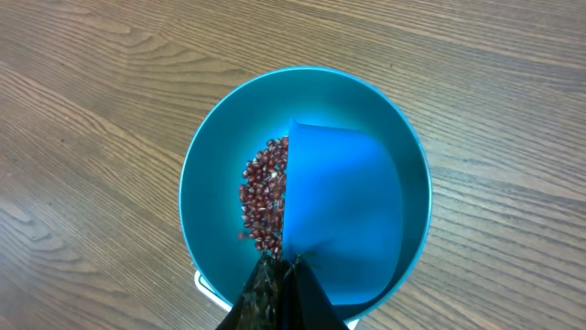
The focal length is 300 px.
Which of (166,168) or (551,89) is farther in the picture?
(166,168)

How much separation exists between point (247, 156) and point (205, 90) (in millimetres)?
128

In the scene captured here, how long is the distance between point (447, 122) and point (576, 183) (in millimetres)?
106

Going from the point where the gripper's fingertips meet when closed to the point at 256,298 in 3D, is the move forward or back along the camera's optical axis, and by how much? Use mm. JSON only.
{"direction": "back", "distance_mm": 29}

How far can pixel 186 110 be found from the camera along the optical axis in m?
0.346

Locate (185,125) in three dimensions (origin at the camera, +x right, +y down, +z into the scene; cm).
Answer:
(-12.2, -4.4, 34.4)

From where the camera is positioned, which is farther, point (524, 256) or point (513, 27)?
point (513, 27)

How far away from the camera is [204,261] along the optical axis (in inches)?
8.12

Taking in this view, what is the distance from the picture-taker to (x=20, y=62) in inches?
17.33

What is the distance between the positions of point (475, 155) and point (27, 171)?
54.3 centimetres

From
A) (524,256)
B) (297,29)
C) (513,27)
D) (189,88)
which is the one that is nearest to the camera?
(524,256)

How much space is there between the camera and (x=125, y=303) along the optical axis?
0.330m

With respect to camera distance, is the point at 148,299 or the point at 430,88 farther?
the point at 148,299

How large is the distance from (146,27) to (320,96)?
0.957 feet

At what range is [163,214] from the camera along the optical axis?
333 mm

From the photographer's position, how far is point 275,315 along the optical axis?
0.198 ft

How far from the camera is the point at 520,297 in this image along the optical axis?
233 mm

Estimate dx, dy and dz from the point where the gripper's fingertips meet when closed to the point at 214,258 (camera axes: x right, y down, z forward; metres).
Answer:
(-0.055, 0.034, 0.121)

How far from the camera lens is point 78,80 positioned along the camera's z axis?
402mm

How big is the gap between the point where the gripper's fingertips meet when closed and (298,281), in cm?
2.2

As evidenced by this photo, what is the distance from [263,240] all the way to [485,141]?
209mm

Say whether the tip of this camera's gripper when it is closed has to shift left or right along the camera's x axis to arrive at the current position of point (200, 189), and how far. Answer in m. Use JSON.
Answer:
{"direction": "left", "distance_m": 0.069}

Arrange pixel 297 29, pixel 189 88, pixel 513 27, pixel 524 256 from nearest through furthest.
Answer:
pixel 524 256 → pixel 513 27 → pixel 297 29 → pixel 189 88

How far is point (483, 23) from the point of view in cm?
27.1

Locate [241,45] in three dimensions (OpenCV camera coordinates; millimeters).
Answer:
(-56, -135, 339)

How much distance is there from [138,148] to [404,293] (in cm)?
32.7

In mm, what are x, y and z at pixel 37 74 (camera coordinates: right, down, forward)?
(-367, -129, 426)
